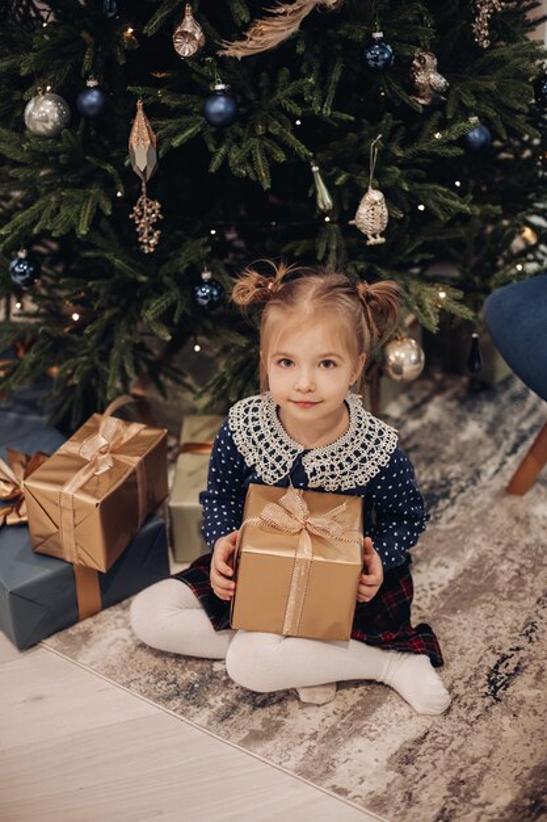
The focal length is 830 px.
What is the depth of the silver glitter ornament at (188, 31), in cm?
128.6
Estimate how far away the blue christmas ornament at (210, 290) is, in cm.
152.0
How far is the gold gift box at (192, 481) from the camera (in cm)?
160.4
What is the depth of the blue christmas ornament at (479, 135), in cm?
150.9
